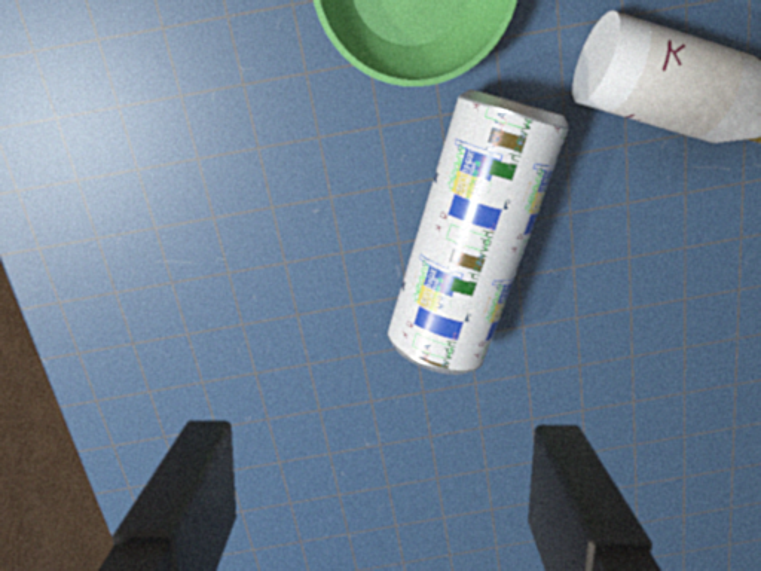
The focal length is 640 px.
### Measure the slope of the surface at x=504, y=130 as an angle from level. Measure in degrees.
17

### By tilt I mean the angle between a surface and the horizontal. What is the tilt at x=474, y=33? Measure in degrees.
54

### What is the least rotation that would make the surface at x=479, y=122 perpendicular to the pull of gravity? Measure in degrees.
44

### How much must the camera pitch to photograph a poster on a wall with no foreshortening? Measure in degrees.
69

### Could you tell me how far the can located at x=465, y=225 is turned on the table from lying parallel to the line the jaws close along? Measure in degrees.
75

